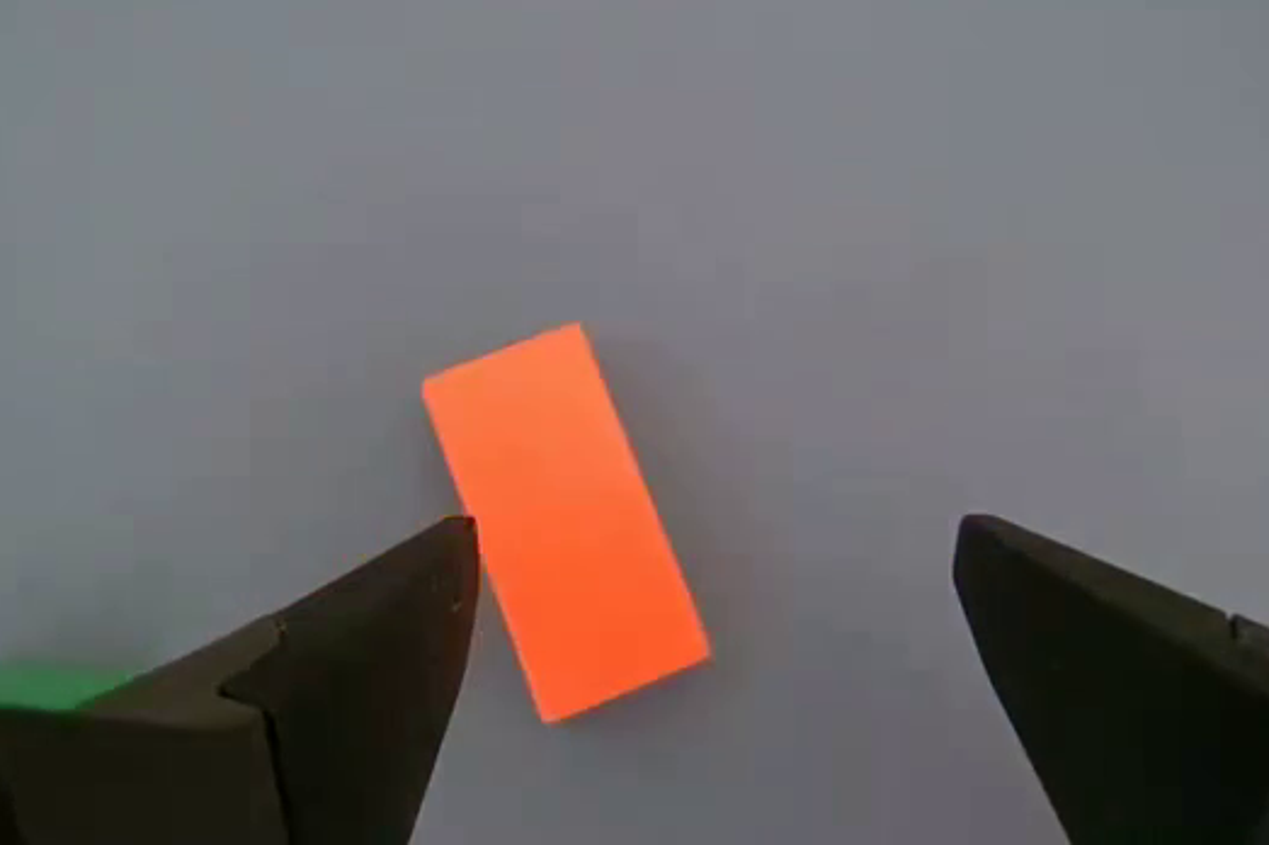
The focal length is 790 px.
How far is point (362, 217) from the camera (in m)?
0.160
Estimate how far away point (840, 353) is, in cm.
15.4
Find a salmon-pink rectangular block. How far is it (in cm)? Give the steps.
Location: (568, 523)
Edge pixels: (500, 350), (630, 693)
Apparent size = √((630 - 500)² + (693 - 350)²) = 367 px
True size ≈ 5.9 cm
Distance = focal length · true size / apparent size = 790 · 5.9 / 367 = 12.7 cm
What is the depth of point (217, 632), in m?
0.147
